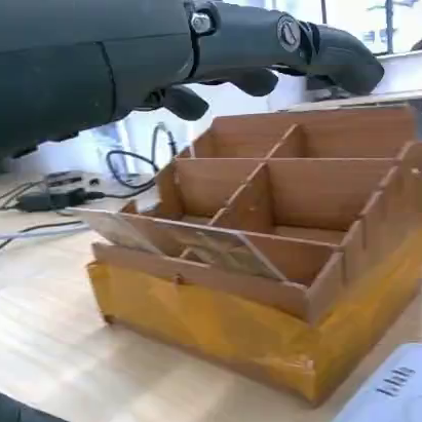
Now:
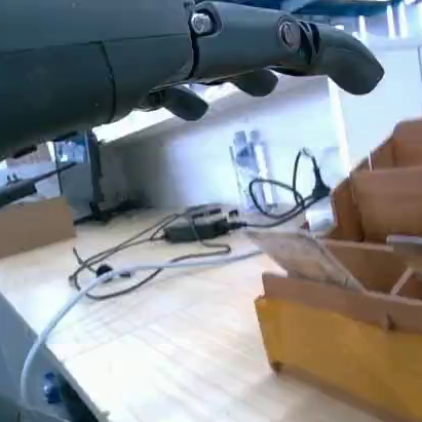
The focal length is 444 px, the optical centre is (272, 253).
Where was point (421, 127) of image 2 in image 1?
[231, 123]
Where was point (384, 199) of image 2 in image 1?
[198, 182]
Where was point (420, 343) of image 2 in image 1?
[198, 292]
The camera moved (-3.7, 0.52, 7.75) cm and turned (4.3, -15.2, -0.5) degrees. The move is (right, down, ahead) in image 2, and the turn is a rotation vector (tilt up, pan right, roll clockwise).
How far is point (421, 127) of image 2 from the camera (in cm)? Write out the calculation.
In image 1: (231, 123)
Lens distortion: small
Without the rotation = (231, 123) rotated by (-4.3, 15.2, 0.5) degrees = (350, 158)
Shift in x = 350 - 421 = -71 px
Pixels from centre = 350 - 272 = 78 px
Depth = (focal length · move right - pixels from centre · move ahead) / shift = (444 · (-3.7) - 78 · 7.75) / (-71) = (-1642.8 - 604.5) / (-71) = -2247.3 / (-71) = 31.7 cm
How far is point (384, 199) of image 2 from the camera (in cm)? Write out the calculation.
In image 1: (198, 182)
Lens distortion: small
Without the rotation = (198, 182) rotated by (-4.3, 15.2, 0.5) degrees = (317, 216)
Shift in x = 317 - 384 = -67 px
Pixels from centre = 317 - 272 = 45 px
Depth = (focal length · move right - pixels from centre · move ahead) / shift = (444 · (-3.7) - 45 · 7.75) / (-67) = (-1642.8 - 348.75) / (-67) = -1991.55 / (-67) = 29.7 cm
